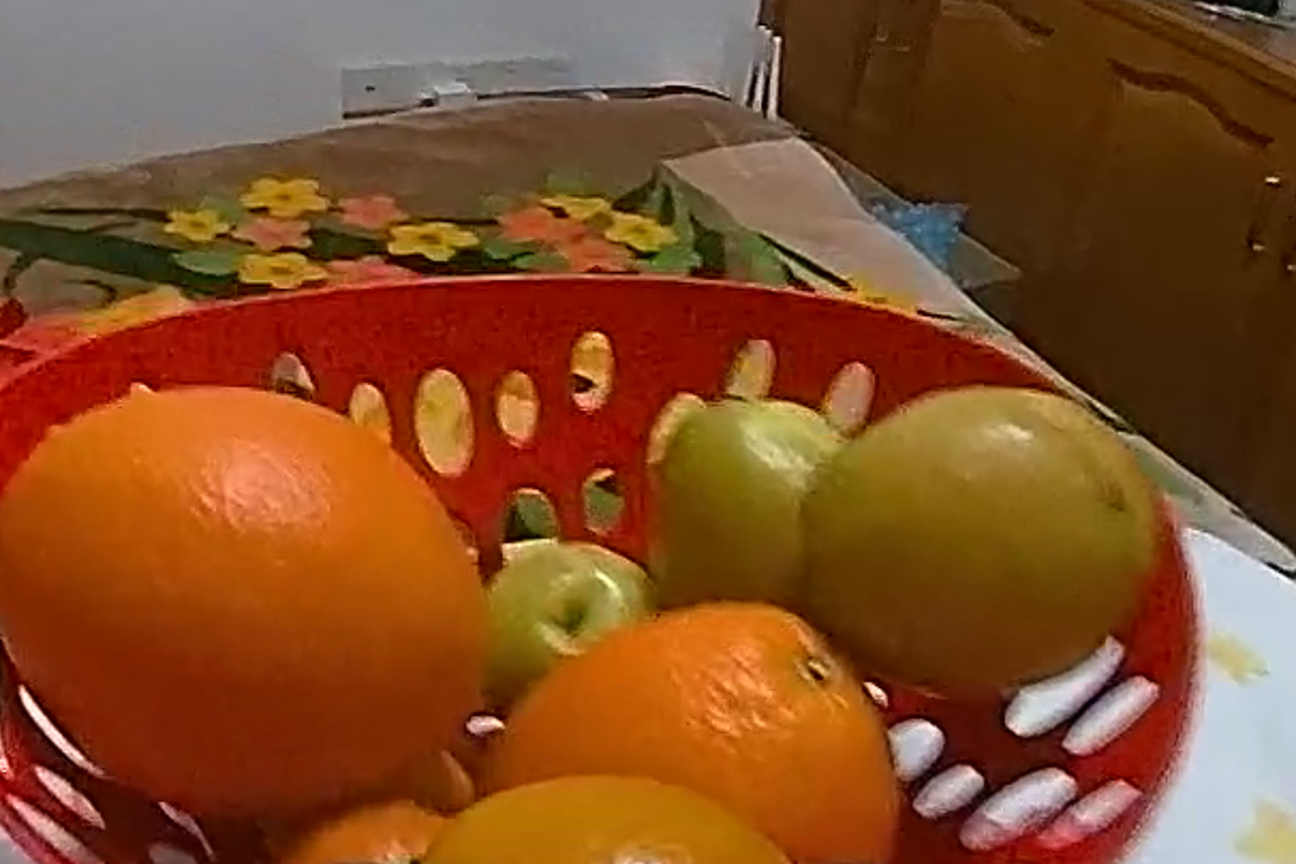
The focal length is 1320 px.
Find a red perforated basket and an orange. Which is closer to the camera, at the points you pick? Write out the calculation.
Red perforated basket: pixel (548, 392), depth: about 34.3 cm
Orange: pixel (240, 604), depth: about 20.4 cm
Depths: 20.4 < 34.3
Answer: orange
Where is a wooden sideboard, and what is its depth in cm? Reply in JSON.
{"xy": [1262, 247], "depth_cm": 140.5}
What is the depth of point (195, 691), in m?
0.203
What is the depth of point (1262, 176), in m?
1.382
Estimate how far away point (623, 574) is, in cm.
30.0
